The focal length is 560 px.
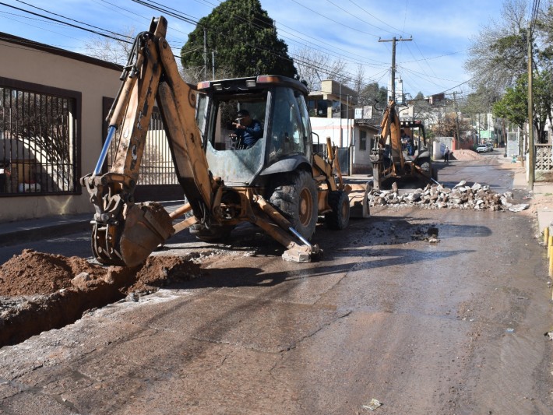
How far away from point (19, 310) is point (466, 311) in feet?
14.9

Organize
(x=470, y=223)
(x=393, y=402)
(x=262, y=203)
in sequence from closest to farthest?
(x=393, y=402) < (x=262, y=203) < (x=470, y=223)

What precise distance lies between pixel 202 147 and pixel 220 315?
10.6 ft

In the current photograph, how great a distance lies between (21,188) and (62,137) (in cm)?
187

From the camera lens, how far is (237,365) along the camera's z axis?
4.35 m

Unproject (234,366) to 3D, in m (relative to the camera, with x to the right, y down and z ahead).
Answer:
(-0.33, 1.22, 4.34)

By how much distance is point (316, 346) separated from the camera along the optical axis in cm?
477

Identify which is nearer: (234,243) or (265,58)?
(234,243)

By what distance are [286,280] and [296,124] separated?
3110 mm

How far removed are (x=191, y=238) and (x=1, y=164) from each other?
4928 millimetres

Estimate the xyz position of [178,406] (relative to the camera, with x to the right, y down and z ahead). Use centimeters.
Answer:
(-64, 130, 367)

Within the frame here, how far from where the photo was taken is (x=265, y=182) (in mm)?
8598

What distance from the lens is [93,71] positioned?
575 inches

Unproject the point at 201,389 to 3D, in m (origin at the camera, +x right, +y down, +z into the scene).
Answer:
(-0.53, 1.27, 3.93)

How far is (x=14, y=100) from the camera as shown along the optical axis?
506 inches

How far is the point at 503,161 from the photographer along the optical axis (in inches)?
2111

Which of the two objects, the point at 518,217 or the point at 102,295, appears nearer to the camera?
the point at 102,295

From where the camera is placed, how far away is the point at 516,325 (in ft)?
18.0

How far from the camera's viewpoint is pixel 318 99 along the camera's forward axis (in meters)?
43.1

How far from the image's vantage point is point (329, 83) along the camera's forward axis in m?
43.2

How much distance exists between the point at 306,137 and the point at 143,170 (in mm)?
8778

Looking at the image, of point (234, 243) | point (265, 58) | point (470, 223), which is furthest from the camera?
point (265, 58)

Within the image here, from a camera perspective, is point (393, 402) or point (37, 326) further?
point (37, 326)
